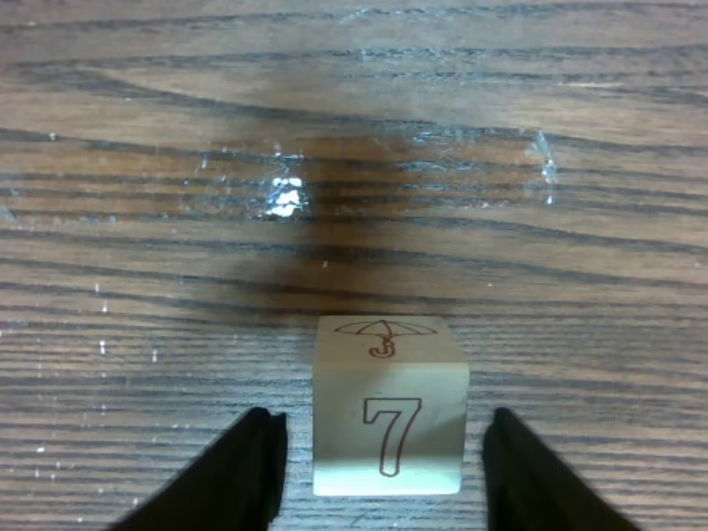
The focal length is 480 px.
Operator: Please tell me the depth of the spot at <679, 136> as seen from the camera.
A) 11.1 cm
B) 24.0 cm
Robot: A) 11.1 cm
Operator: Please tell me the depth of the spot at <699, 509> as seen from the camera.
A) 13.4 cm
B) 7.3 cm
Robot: A) 13.4 cm
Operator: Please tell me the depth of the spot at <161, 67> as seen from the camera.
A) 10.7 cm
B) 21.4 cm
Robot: A) 10.7 cm
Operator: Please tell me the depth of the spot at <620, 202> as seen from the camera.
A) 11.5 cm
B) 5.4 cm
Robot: A) 11.5 cm
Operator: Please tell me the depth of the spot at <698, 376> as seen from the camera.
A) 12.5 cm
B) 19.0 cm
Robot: A) 12.5 cm
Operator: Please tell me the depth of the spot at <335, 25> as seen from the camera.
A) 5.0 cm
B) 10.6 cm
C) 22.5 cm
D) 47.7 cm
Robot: B) 10.6 cm
